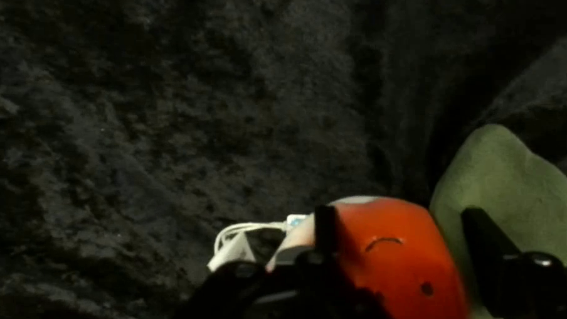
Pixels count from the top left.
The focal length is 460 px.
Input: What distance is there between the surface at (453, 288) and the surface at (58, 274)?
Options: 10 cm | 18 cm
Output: 18 cm
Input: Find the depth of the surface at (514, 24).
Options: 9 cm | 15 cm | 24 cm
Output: 15 cm
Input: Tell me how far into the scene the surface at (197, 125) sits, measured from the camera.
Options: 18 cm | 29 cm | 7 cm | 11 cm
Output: 18 cm
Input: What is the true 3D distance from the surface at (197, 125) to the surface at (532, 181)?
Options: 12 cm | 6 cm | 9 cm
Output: 12 cm
